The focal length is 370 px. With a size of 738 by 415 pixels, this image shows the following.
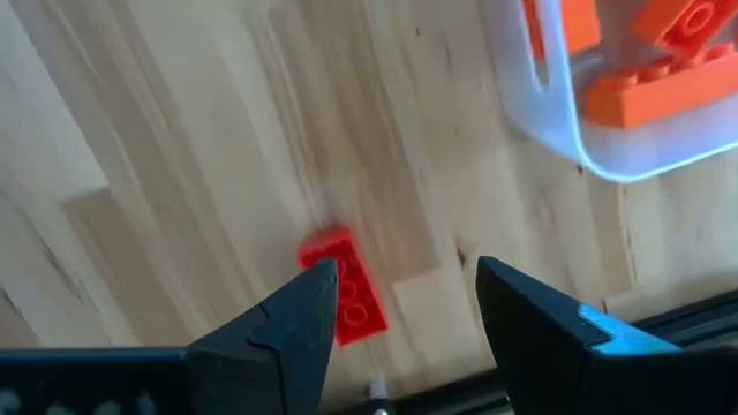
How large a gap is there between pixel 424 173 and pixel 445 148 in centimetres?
1.9

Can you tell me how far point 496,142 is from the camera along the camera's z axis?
0.219 metres

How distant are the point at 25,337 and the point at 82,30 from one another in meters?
0.186

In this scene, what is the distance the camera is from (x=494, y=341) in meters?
0.093

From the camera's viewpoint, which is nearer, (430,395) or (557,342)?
(557,342)

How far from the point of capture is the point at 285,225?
0.729ft

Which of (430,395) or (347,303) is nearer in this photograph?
(347,303)

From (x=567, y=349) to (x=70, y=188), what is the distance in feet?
0.824

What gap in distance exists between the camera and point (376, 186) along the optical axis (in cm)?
22.0

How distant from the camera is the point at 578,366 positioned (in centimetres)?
6.2

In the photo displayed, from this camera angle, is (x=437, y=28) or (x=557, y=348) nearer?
(x=557, y=348)

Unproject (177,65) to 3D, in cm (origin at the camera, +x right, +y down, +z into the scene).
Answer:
(-10.4, -7.5, 19.4)

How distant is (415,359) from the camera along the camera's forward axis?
0.254 metres

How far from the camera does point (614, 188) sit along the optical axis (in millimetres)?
232

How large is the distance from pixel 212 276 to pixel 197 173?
0.063 metres

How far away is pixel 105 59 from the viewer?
19.1cm

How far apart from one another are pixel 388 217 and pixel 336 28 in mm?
108

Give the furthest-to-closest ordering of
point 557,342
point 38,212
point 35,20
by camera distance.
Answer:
point 38,212
point 35,20
point 557,342

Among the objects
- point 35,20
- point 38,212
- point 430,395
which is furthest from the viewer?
point 430,395

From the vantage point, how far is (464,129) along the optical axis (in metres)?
0.215

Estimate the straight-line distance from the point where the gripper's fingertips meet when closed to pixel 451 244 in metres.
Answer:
0.130

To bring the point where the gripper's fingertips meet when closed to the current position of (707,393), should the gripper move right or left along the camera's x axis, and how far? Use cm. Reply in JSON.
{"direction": "right", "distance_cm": 2.6}

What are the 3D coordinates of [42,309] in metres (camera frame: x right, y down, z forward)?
(-0.202, 0.061, 0.224)

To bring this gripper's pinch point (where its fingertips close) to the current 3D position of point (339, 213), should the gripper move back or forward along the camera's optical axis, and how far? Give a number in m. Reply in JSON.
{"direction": "forward", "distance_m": 0.114}

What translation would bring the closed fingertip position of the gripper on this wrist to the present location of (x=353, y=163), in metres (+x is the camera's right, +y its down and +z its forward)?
(-0.024, -0.045, 0.106)

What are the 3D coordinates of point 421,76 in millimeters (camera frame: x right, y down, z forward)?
(25, -73, 206)

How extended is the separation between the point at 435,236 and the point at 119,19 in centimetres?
20.6
